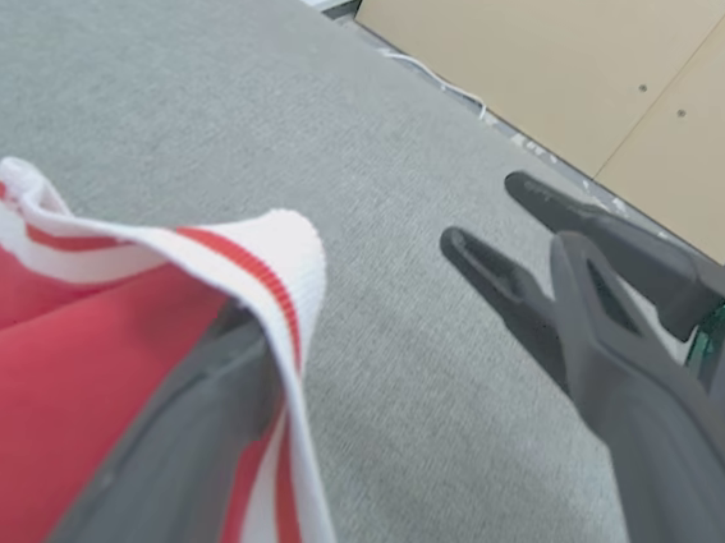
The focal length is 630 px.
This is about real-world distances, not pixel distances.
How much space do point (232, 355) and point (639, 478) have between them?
5.1 cm

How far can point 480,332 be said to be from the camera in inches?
12.98

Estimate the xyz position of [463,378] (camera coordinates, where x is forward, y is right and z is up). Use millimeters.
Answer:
(306, 47, -51)

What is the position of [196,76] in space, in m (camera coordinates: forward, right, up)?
(0.387, -0.105, 0.123)

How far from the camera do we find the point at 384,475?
10.06 inches

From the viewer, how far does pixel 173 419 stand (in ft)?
0.242

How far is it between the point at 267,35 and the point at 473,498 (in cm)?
35.2

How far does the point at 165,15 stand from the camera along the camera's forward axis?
0.420m

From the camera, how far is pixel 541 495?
0.290m

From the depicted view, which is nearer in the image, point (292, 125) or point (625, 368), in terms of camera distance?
point (625, 368)

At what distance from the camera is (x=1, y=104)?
1.009 ft

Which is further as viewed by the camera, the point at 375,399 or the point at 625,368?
the point at 375,399

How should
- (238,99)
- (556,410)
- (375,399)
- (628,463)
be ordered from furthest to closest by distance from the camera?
(238,99) → (556,410) → (375,399) → (628,463)

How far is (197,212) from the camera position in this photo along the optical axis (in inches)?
11.85

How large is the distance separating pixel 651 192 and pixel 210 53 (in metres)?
0.795

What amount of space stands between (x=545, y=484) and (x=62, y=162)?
26.5 centimetres

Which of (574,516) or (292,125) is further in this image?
(292,125)

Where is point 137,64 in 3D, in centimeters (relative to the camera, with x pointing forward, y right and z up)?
(37.1, -13.6, 12.4)

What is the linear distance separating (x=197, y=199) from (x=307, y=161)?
0.083 m

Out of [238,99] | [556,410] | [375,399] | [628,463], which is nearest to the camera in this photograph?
[628,463]

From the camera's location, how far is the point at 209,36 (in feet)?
1.400

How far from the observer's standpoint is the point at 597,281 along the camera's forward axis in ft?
0.301

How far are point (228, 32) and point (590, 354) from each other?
1.381 ft
